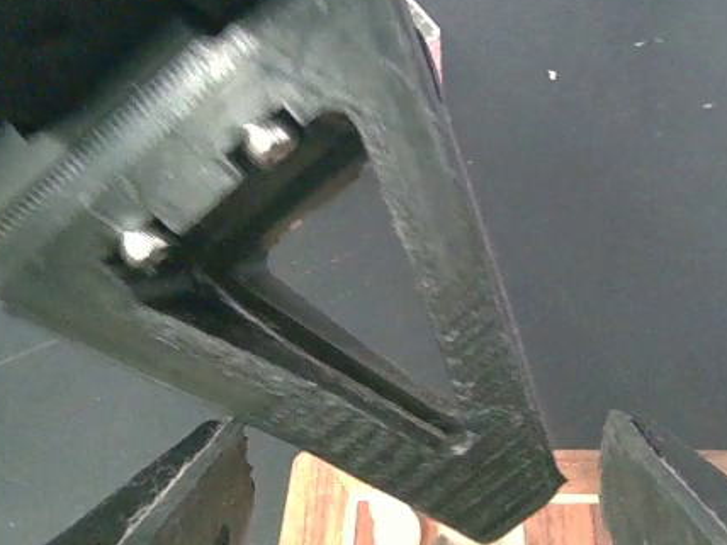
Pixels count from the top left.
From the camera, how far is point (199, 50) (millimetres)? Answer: 76mm
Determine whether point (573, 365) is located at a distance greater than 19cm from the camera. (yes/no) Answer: yes
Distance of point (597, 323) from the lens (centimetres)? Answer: 31.8cm
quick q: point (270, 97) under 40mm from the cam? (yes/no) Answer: no
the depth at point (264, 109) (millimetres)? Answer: 79mm
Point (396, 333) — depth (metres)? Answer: 0.328m
